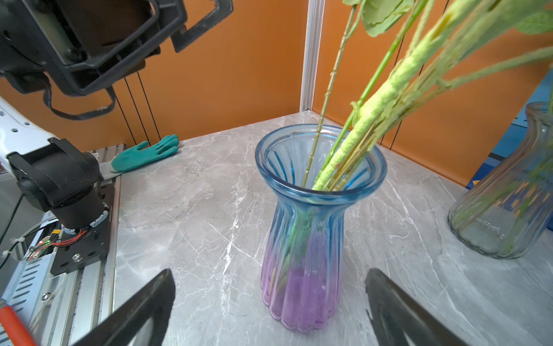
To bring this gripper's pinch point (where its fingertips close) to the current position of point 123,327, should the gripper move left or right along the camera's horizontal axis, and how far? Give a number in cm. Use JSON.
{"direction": "left", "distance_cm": 4.9}

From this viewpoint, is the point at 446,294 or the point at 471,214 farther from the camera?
the point at 471,214

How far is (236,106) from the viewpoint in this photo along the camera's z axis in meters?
0.754

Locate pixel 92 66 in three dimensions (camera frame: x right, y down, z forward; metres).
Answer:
(-0.106, -0.057, 0.115)

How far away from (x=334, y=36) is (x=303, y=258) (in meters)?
0.761

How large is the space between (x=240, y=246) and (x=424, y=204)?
0.403m

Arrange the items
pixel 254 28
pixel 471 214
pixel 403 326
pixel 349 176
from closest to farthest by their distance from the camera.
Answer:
pixel 403 326 < pixel 349 176 < pixel 471 214 < pixel 254 28

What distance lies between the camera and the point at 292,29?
72.5cm

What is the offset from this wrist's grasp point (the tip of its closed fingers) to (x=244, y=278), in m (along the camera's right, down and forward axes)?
(-0.041, 0.107, 0.203)

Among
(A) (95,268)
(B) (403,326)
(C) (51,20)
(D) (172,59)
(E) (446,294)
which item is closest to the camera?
(B) (403,326)

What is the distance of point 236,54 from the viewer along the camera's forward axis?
0.667 metres

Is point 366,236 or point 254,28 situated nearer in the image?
point 366,236

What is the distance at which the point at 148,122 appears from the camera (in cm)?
63.8

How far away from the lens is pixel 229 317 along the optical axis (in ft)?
0.849

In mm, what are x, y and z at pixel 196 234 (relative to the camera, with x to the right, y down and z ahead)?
(-138, 114, 359)

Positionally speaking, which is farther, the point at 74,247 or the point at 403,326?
the point at 74,247

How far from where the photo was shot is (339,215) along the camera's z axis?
0.532ft

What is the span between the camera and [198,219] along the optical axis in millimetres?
387

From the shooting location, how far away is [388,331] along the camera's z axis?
0.080m

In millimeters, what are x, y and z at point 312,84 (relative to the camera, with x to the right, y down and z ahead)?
(184, -343, 852)

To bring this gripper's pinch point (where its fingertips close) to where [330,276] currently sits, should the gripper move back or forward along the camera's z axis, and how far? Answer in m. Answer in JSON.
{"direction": "forward", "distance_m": 0.100}

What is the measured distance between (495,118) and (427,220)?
0.880 ft

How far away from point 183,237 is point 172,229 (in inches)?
1.17

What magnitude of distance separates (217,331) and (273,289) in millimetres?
98

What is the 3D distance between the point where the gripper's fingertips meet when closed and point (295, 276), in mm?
112

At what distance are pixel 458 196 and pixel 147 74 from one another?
872 millimetres

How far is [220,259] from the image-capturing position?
322 mm
